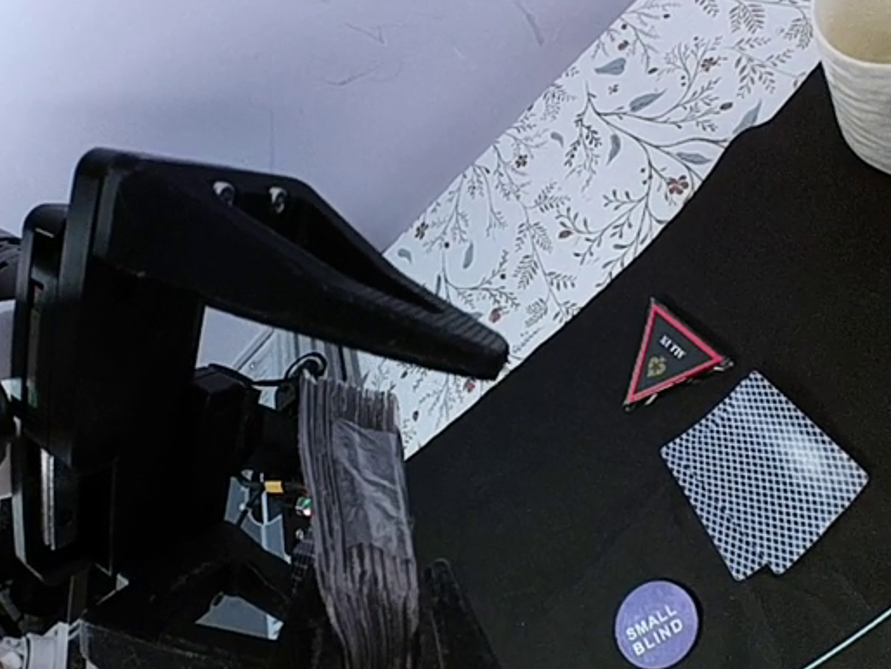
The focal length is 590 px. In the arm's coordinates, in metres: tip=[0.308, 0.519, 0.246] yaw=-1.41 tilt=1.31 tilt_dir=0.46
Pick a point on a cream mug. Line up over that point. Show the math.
Cream mug: at (865, 73)
Where the gripper would land: (748, 612)
Error right in the picture ≈ 0.169 m
Error up in the picture ≈ 0.171 m
Picture right, in the arm's axes = (cos(yaw), sin(yaw)) = (cos(-1.41), sin(-1.41)) = (0.160, -0.987)
Picture up, in the arm's axes = (-sin(yaw), cos(yaw)) = (0.987, 0.160)
Move = error right · picture right + error up · picture up = 0.169 · (0.160, -0.987) + 0.171 · (0.987, 0.160) = (0.196, -0.139) m
Goal = tip + move = (0.308, 0.519) + (0.196, -0.139) = (0.504, 0.380) m
Length of the move = √(0.196² + (-0.139)²) = 0.240 m
Lined up to begin with (within 0.02 m)? 0.240 ≥ 0.02, so no
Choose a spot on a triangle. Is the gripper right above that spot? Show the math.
Triangle: at (673, 354)
Where the gripper would land: (748, 612)
Error right in the picture ≈ 0.003 m
Error up in the picture ≈ 0.146 m
Picture right, in the arm's axes = (cos(yaw), sin(yaw)) = (cos(-1.41), sin(-1.41)) = (0.160, -0.987)
Picture up, in the arm's axes = (-sin(yaw), cos(yaw)) = (0.987, 0.160)
Move = error right · picture right + error up · picture up = 0.003 · (0.160, -0.987) + 0.146 · (0.987, 0.160) = (0.145, 0.020) m
Goal = tip + move = (0.308, 0.519) + (0.145, 0.020) = (0.453, 0.539) m
Length of the move = √(0.145² + 0.020²) = 0.146 m
Lined up (within 0.02 m)? 0.146 ≥ 0.02, so no
